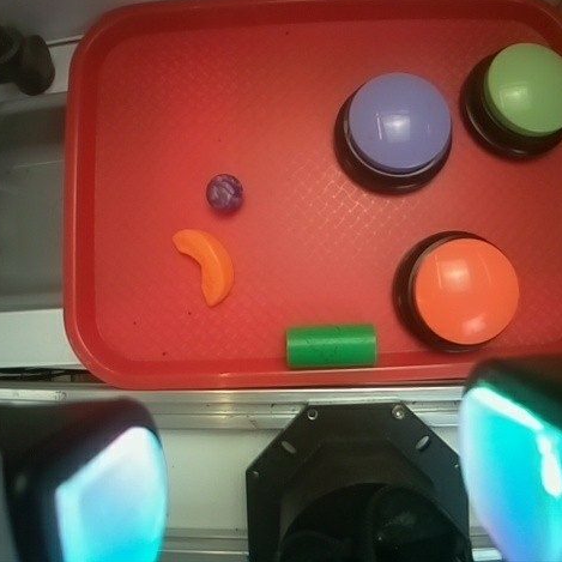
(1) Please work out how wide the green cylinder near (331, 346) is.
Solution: 28 millimeters
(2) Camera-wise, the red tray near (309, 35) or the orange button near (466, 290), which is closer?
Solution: the orange button
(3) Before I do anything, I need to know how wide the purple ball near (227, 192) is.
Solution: 25 millimeters
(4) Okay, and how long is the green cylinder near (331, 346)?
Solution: 59 millimeters
